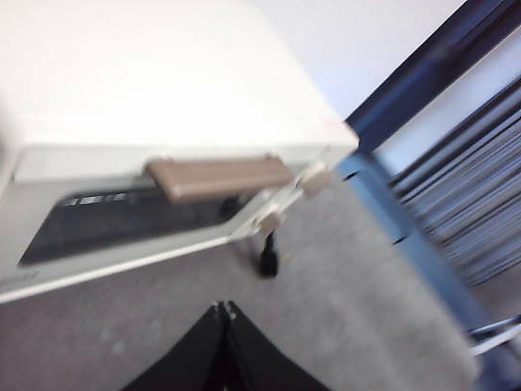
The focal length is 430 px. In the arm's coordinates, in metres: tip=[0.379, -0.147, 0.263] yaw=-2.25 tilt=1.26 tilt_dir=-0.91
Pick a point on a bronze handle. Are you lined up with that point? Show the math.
Bronze handle: pixel (217, 178)
Going straight down, the gripper lands: below the image
Error right in the image ~ 0.031 m
Error up in the image ~ 0.160 m
Image right, in the arm's axes = (cos(yaw), sin(yaw)) = (cos(-2.25), sin(-2.25)) = (-0.628, -0.778)
Image up, in the arm's axes = (-sin(yaw), cos(yaw)) = (0.778, -0.628)
Move = error right * image right + error up * image up = 0.031 * (-0.628, -0.778) + 0.160 * (0.778, -0.628) = (0.105, -0.125) m
New position = tip + move = (0.379, -0.147) + (0.105, -0.125) = (0.484, -0.272) m
Distance to move = sqrt(0.105**2 + (-0.125)**2) = 0.163 m
Lined up (within 0.02 m)? 0.163 >= 0.02, so no
